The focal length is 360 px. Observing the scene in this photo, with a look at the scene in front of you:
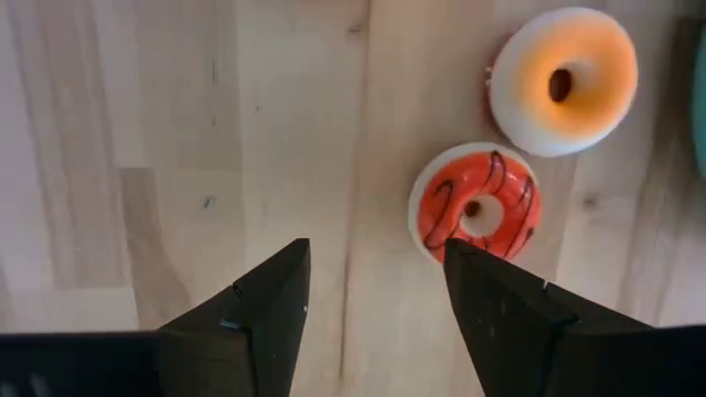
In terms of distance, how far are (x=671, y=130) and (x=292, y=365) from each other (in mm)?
176

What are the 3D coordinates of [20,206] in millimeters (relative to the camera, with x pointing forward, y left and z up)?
(125, 116, -4)

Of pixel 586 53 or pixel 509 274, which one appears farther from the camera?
pixel 586 53

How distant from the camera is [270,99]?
126 millimetres

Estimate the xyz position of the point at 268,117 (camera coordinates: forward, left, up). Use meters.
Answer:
(0.127, 0.029, 0.028)

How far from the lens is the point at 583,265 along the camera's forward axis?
6.45 inches

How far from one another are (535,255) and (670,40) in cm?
9.9

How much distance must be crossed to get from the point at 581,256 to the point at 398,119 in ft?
0.35

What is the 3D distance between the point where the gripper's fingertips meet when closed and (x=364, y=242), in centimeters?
3.6

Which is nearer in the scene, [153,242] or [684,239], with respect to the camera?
[153,242]

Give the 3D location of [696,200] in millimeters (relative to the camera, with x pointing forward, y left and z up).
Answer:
(161, -157, -2)

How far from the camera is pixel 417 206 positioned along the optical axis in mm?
136

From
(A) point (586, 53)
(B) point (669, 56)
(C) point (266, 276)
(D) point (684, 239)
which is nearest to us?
(C) point (266, 276)

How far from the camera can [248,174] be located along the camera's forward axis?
132 millimetres

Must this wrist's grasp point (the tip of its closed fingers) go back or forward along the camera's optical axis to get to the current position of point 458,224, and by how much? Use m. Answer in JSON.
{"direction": "forward", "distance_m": 0.024}

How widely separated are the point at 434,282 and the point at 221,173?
98mm

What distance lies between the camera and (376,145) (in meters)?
0.14

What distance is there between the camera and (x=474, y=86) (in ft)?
0.44

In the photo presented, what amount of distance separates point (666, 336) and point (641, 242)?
153 mm

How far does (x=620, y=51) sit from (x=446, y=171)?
0.227ft

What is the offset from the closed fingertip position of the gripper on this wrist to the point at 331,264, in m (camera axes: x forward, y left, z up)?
(0.037, 0.018, -0.009)

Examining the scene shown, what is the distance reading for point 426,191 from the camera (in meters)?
0.13

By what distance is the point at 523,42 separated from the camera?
12.1cm

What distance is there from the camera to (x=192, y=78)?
0.12m

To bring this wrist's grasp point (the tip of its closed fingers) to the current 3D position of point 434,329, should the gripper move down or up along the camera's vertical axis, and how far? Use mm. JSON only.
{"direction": "down", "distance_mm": 41}

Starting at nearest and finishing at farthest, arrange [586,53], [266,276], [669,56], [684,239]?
[266,276] → [586,53] → [669,56] → [684,239]

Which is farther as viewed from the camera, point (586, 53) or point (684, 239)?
point (684, 239)
